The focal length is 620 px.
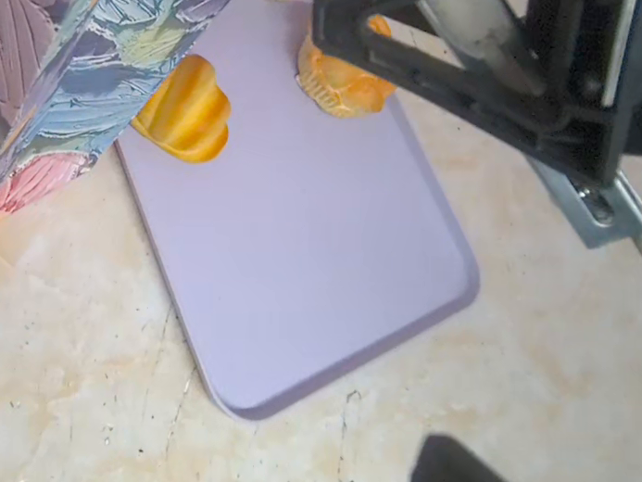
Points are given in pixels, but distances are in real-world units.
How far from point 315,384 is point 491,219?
0.788 feet

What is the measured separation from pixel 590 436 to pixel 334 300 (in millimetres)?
244

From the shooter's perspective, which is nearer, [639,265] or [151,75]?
[151,75]

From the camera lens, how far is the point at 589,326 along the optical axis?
664mm

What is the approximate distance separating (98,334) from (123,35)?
0.21 meters

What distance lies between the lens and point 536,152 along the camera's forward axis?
18.5 cm

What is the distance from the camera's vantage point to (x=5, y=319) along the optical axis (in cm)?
35.9

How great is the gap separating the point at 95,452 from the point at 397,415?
227mm

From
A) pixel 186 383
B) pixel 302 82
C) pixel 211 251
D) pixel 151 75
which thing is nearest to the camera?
pixel 151 75

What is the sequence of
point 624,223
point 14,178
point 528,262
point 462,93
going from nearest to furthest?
point 462,93, point 624,223, point 14,178, point 528,262

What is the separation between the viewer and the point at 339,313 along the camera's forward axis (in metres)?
0.51

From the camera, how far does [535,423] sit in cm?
59.7

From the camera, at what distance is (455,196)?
0.61m

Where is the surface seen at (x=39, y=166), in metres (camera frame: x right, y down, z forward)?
(-0.166, -0.039, 0.349)

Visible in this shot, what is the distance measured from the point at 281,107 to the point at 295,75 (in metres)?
0.04

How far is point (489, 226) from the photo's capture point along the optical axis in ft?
2.06

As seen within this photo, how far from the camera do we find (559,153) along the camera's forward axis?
0.18 meters

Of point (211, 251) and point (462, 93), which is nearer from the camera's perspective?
point (462, 93)

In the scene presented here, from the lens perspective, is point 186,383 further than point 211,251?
No

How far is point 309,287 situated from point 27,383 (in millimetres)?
217

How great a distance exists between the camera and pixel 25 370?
36.1 centimetres

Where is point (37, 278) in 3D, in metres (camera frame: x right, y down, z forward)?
(-0.176, 0.026, 0.377)

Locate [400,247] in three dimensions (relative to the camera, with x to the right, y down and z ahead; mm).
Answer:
(56, 1, 557)
